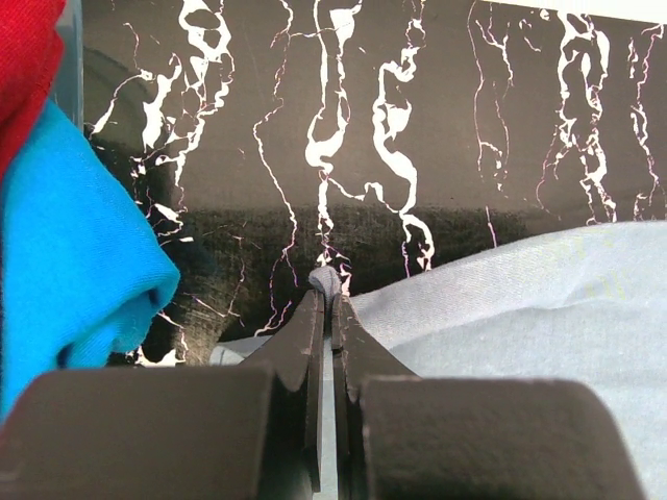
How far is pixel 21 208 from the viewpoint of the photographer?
0.10m

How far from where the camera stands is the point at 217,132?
21.3 cm

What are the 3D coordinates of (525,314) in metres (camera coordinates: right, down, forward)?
(0.115, 0.036, 0.243)

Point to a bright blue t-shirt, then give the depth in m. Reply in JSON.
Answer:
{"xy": [73, 240], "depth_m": 0.095}

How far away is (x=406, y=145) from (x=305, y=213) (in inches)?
2.83

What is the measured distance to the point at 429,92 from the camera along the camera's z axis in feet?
0.79

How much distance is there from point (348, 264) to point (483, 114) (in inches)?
4.93

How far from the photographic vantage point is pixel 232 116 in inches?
8.46

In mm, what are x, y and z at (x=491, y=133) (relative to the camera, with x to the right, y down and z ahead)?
(96, -74, 247)

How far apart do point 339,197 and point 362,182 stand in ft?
0.05

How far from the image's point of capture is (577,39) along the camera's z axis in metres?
0.26

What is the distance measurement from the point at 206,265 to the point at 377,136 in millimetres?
118

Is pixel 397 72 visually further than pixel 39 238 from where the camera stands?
Yes

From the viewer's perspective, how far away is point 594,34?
0.876 ft

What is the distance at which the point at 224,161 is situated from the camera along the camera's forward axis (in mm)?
213

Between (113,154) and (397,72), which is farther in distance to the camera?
(397,72)

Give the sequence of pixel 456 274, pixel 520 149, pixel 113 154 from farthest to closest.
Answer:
pixel 520 149
pixel 456 274
pixel 113 154

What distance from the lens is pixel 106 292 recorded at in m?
0.09
